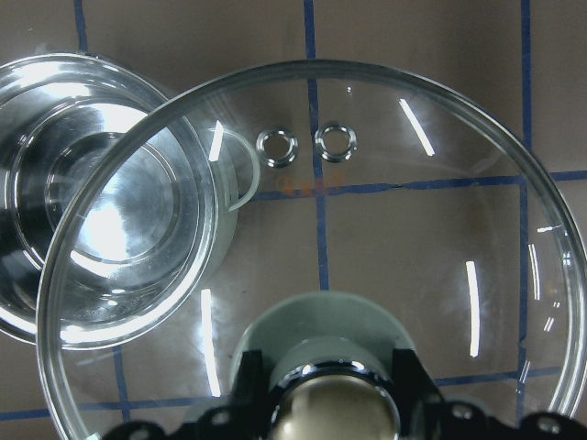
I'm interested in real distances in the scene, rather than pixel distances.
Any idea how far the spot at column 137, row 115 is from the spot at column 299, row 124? 17 cm
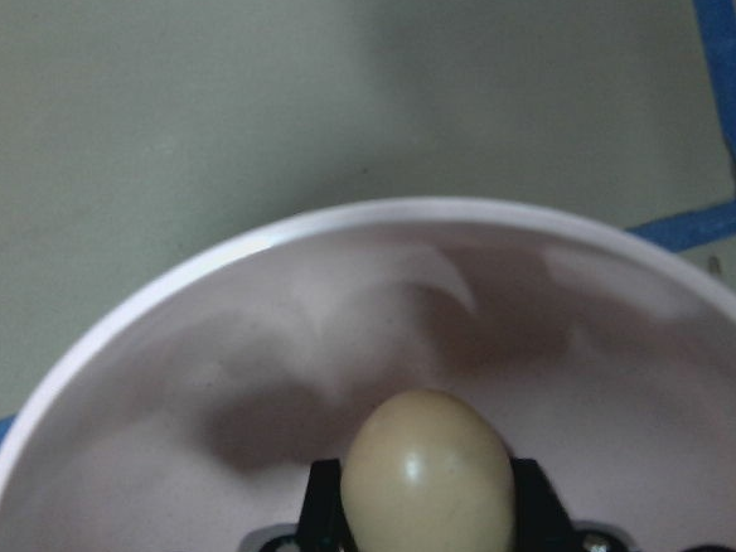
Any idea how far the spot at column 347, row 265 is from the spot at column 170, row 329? 5 cm
